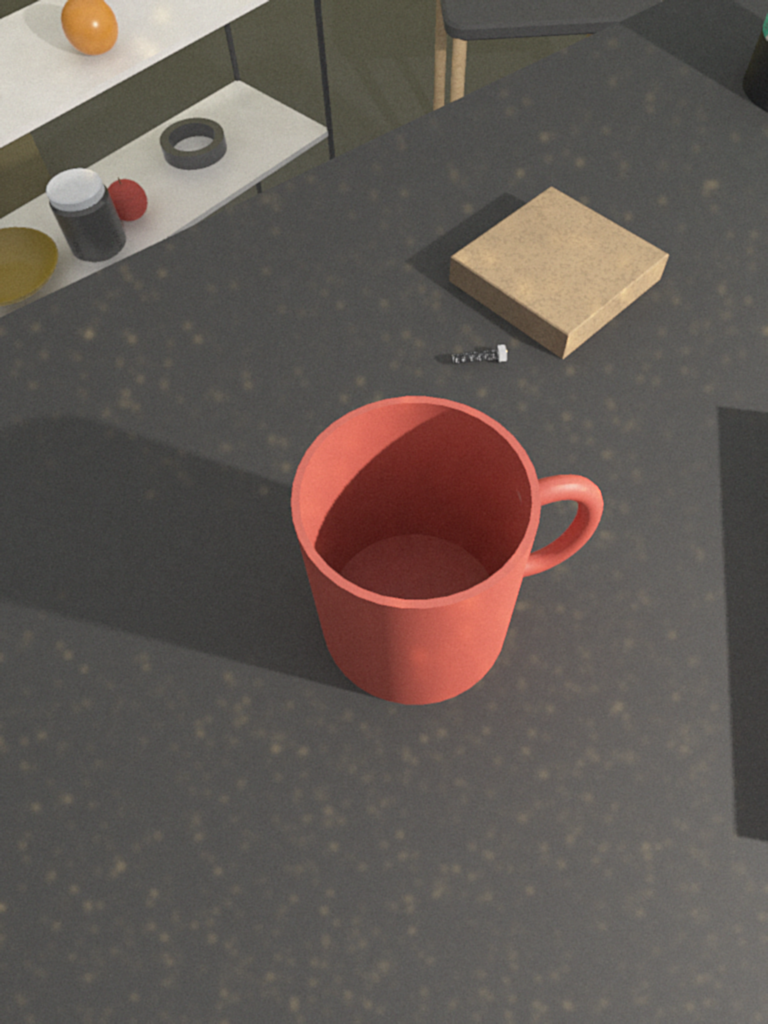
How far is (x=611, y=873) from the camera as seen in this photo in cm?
30.5

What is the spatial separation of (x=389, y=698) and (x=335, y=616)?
7.3 centimetres

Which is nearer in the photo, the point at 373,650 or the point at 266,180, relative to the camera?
the point at 373,650

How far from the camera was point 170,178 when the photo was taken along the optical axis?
1212 millimetres

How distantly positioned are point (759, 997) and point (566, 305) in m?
0.343

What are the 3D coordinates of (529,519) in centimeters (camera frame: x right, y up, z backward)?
(5.2, -0.3, -26.8)

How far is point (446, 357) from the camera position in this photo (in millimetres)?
448

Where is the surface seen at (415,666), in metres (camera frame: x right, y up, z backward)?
(0.012, -0.061, -0.298)

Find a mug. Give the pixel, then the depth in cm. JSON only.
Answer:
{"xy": [424, 538], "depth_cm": 38.2}

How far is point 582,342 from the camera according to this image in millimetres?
449

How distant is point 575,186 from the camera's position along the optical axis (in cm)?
52.5

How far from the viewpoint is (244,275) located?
489 millimetres

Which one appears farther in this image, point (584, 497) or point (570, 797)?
point (570, 797)

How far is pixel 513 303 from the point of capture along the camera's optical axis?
446 millimetres

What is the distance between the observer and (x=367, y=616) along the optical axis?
0.263 metres

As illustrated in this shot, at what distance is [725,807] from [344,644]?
17.5 cm

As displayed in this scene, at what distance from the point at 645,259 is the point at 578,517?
222 mm
